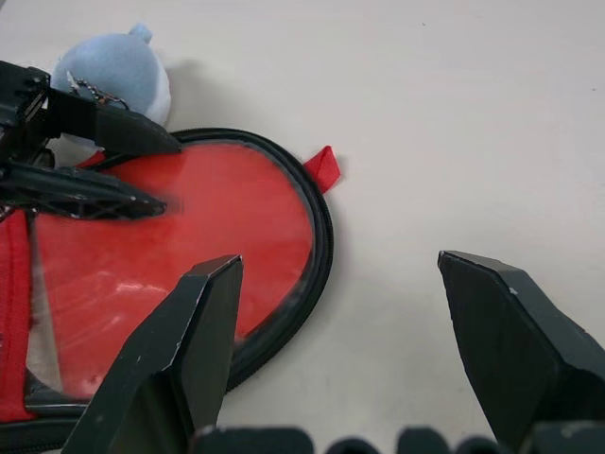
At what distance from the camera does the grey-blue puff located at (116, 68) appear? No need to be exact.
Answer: 224 mm
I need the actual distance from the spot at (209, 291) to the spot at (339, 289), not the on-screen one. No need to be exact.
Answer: 114 mm
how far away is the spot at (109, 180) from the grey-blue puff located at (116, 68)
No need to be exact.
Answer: 86 mm
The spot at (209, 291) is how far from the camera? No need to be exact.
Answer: 74 mm
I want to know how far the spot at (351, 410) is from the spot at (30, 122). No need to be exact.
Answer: 205 mm
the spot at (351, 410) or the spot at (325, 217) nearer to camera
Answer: the spot at (351, 410)
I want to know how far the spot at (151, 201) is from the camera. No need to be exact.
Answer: 199 mm
